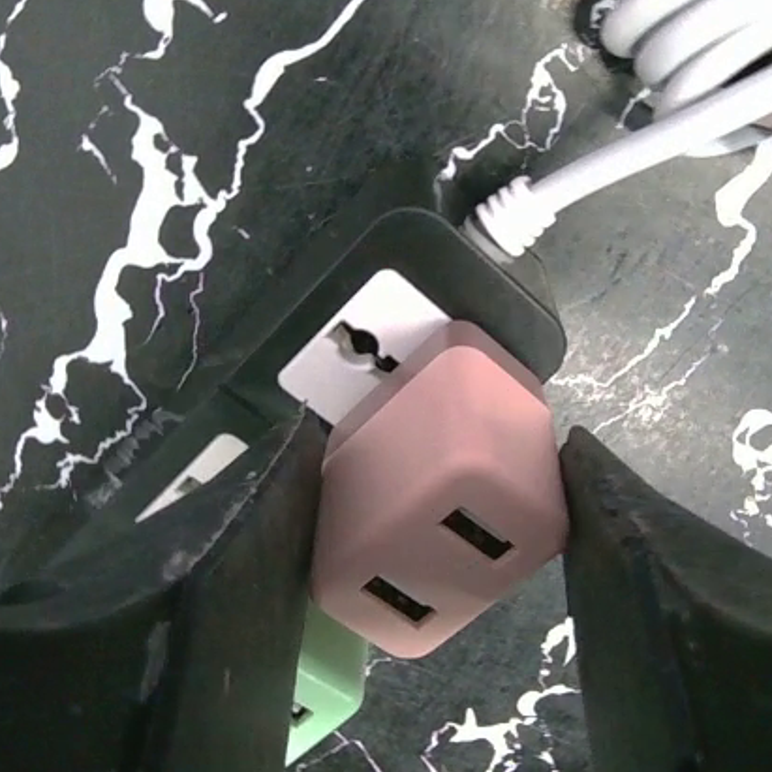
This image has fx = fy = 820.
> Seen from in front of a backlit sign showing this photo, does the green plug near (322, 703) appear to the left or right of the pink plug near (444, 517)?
Left.
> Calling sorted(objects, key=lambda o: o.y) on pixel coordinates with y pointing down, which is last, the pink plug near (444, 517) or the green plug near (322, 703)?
The green plug.
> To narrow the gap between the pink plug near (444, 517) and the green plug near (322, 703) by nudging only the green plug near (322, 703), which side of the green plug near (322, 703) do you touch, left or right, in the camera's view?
Left.
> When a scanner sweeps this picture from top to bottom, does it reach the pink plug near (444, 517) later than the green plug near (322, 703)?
No.
